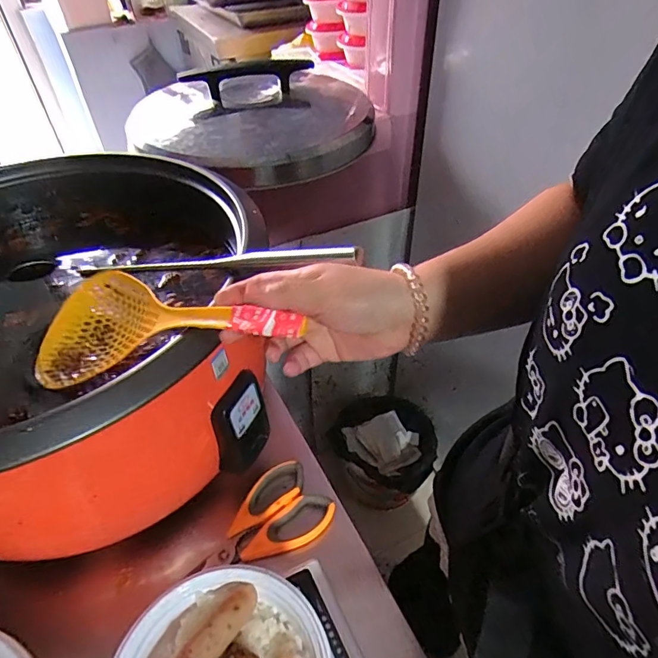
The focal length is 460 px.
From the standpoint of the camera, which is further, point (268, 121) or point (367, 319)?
point (268, 121)

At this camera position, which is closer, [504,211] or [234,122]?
[234,122]

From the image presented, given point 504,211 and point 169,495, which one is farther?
point 504,211

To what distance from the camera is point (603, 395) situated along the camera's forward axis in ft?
0.669

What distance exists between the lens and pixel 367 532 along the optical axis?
136.1 cm

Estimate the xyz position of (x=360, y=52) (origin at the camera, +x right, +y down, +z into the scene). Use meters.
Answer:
(0.082, -0.727, 1.221)

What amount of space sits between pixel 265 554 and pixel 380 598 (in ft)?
0.434

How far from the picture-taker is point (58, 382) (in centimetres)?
45.8

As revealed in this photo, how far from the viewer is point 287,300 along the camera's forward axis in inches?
12.79

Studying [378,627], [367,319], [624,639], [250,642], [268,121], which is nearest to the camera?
[624,639]

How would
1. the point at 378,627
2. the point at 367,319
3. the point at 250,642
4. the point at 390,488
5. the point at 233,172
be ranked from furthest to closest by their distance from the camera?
the point at 390,488
the point at 233,172
the point at 378,627
the point at 250,642
the point at 367,319

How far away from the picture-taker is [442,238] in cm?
109.3

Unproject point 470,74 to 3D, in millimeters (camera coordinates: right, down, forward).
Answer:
(269, -484, 883)

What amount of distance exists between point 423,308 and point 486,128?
797mm

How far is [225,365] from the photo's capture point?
1.463ft

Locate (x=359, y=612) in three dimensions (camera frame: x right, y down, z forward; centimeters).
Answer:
(3.2, 29.7, 48.6)

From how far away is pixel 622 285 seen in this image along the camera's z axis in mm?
203

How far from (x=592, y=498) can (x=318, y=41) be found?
1.672 metres

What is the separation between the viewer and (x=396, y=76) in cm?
92.9

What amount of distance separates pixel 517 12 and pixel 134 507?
3.168ft

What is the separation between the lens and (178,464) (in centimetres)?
51.6

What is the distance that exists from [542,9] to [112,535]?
103.2 cm

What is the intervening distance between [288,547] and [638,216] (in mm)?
455
